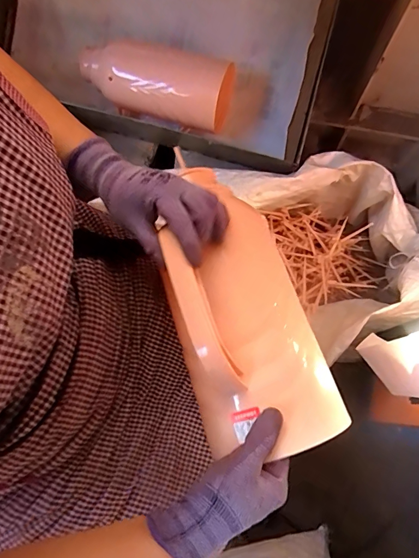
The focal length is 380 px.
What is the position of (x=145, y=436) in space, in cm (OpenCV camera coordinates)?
(-8.3, 20.4, 49.8)

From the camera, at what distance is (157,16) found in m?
0.738

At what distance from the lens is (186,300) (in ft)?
1.213

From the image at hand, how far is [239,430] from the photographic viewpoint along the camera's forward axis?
375 mm

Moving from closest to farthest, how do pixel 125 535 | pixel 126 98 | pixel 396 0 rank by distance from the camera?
pixel 125 535, pixel 396 0, pixel 126 98

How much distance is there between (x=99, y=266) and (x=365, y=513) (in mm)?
817

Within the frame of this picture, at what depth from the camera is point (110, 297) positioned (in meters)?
0.445

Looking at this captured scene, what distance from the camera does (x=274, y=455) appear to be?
0.359 meters

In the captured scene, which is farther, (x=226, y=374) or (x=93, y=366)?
(x=93, y=366)

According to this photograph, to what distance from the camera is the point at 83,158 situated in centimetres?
38.0

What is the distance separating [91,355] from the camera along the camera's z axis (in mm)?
407

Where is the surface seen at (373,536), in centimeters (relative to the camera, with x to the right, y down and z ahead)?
(35.0, 54.9, 82.0)

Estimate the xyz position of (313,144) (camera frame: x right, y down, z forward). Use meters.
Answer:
(0.261, -0.337, 0.960)

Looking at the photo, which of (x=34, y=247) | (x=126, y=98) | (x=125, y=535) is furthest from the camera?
(x=126, y=98)

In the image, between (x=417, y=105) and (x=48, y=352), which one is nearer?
(x=48, y=352)

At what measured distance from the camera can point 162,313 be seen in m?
0.502

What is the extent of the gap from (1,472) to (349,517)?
2.591 feet

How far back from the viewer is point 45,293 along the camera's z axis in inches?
11.41

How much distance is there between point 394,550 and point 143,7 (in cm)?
119.6

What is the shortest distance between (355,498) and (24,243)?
3.002 feet

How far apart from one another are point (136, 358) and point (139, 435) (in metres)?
0.099

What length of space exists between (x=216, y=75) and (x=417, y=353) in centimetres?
58.2

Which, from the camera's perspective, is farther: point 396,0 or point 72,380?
point 396,0
